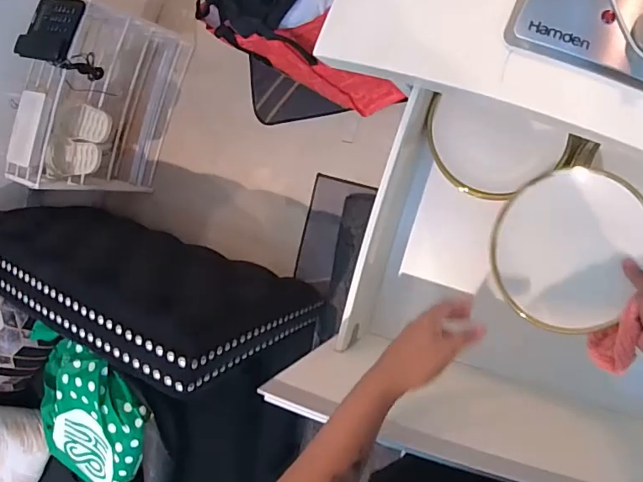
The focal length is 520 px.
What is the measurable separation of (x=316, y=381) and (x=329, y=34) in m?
0.389

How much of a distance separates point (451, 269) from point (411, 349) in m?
0.344

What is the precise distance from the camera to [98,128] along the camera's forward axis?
1.221 meters

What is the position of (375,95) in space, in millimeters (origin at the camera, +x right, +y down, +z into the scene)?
(116, -357, 1241)

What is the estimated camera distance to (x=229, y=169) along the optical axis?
148.7cm

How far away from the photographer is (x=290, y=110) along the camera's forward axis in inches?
54.60

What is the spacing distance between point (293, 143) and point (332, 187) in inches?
6.97

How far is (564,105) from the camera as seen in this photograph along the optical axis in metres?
0.369

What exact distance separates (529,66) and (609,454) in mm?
455

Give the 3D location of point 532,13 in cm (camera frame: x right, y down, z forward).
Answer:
(15.2, -18.9, 36.3)

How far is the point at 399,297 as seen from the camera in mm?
800

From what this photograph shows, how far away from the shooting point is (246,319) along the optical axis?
98.6cm

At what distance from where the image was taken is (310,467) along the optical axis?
407mm

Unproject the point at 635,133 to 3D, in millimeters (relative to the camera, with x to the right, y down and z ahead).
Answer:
(238, -94, 348)

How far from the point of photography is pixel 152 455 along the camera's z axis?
91.8cm

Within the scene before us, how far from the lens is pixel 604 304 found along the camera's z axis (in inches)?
20.66
